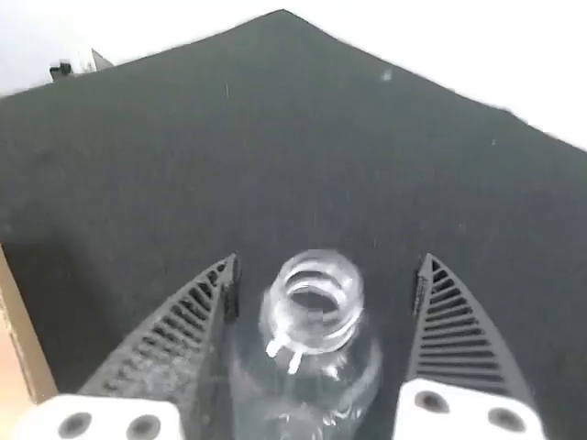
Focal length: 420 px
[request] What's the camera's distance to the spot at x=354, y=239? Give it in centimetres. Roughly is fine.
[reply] 24 cm
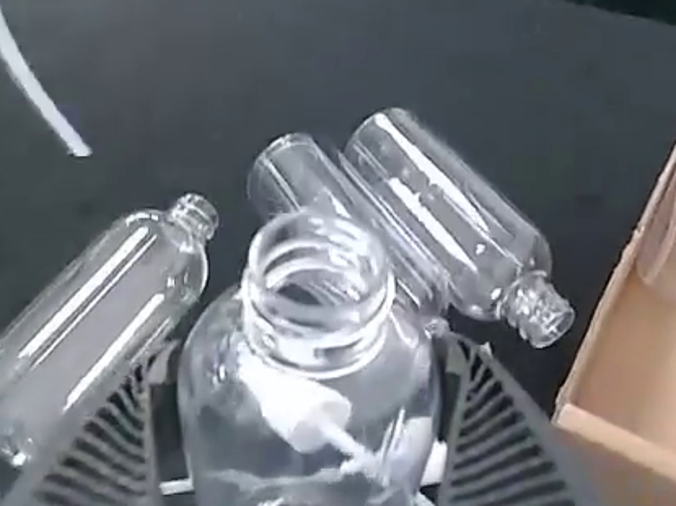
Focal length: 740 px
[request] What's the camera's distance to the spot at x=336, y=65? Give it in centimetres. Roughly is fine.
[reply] 36 cm
